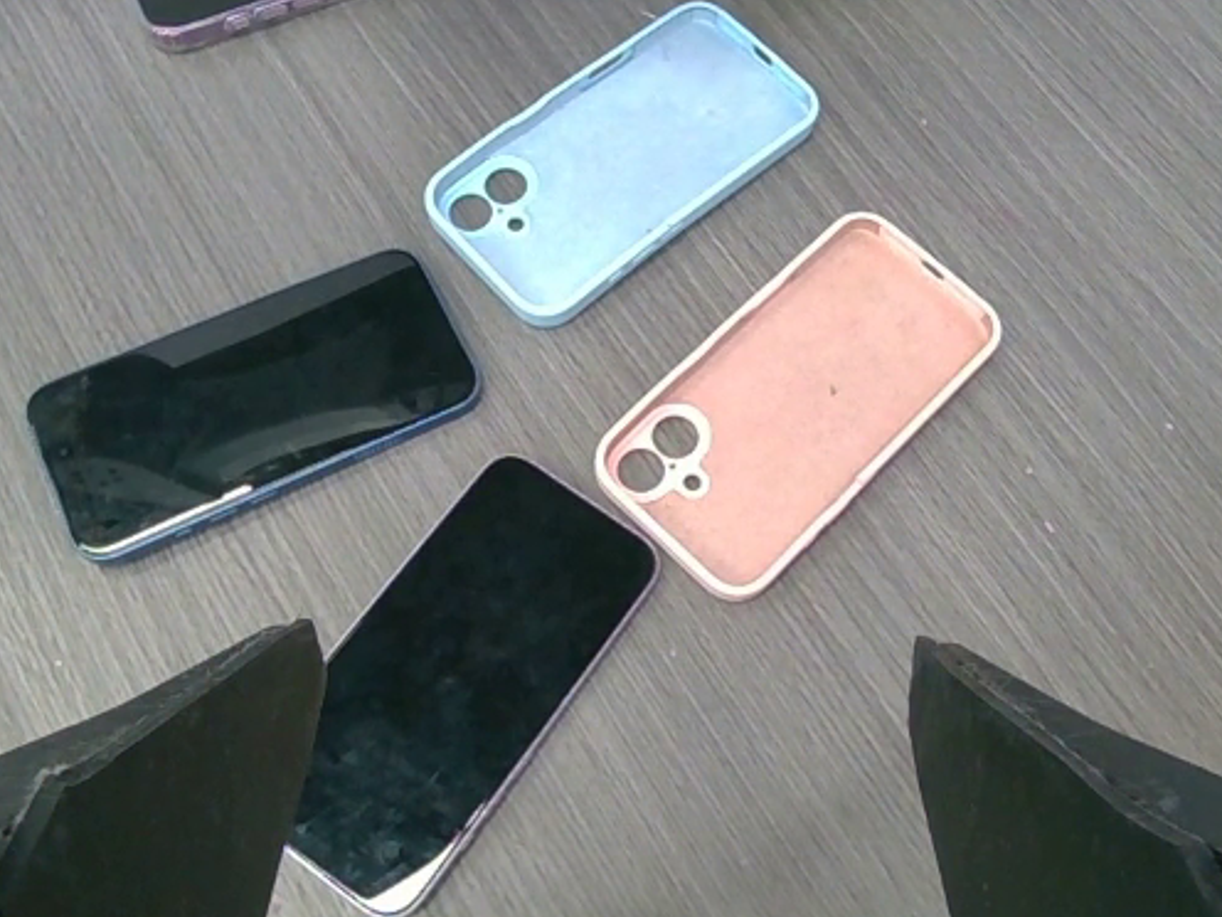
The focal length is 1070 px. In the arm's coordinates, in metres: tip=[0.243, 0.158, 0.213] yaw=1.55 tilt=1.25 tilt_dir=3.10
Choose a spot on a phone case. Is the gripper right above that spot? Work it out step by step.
Phone case: pixel (560, 200)
Spot straight below the gripper: (584, 819)
Error right in the image ≈ -0.014 m
Error up in the image ≈ 0.228 m
Image right, in the arm's axes = (cos(yaw), sin(yaw)) = (cos(1.55), sin(1.55)) = (0.021, 1.000)
Image up, in the arm's axes = (-sin(yaw), cos(yaw)) = (-1.000, 0.021)
Move = error right * image right + error up * image up = -0.014 * (0.021, 1.000) + 0.228 * (-1.000, 0.021) = (-0.228, -0.009) m
Target = tip + move = (0.243, 0.158) + (-0.228, -0.009) = (0.015, 0.149) m
Length of the move = sqrt((-0.228)^2 + (-0.009)^2) = 0.228 m
Lined up (within 0.02 m)? 0.228 >= 0.02, so no
